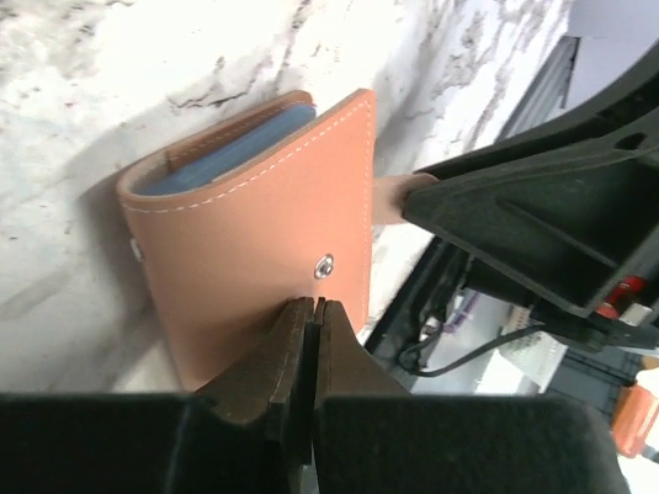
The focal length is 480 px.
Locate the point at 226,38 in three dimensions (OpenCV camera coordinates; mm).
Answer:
(-27, -54, 125)

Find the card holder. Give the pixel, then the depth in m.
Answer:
[249, 219], 0.114 m

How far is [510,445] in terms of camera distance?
0.031 meters

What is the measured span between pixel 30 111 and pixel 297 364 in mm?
70

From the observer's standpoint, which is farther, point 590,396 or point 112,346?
point 590,396

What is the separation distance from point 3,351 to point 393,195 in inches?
5.52

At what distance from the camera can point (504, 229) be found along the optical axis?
0.607 feet

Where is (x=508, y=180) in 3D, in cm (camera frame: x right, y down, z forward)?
(6.5, -2.4, 17.5)

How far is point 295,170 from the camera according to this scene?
0.390ft

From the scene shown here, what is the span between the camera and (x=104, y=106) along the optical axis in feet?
0.340

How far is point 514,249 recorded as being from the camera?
0.189 m

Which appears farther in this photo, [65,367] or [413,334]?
[413,334]

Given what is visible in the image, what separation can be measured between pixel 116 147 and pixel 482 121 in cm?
29.9

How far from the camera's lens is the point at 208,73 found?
12.4 cm

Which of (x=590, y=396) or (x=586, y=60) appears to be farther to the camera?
(x=590, y=396)

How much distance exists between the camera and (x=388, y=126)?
223mm

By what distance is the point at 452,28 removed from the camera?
0.249 m

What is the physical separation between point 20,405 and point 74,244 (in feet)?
0.272
